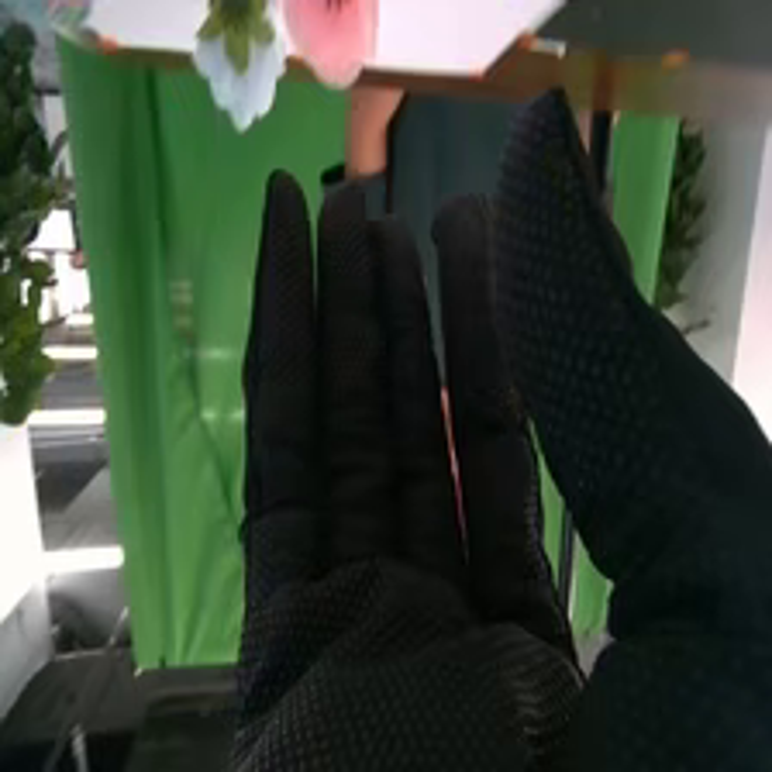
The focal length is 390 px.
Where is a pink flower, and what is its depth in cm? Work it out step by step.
Pixel: (336, 39)
Edge pixels: (294, 43), (373, 43)
Size in pixels = 373 - 294 = 79 px
Actual size ≈ 3.8 cm
Depth = focal length × actual size / size in pixels = 390 × 3.8 / 79 = 18.8 cm
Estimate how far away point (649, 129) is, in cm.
133.5
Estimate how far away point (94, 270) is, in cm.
115.8
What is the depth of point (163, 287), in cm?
120.2
